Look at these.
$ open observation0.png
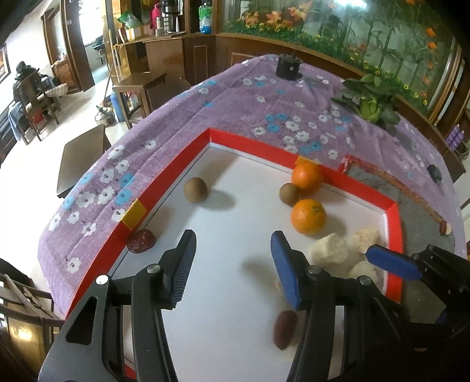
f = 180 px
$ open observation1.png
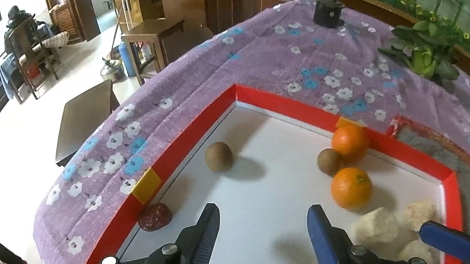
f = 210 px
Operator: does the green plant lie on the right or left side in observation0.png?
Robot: right
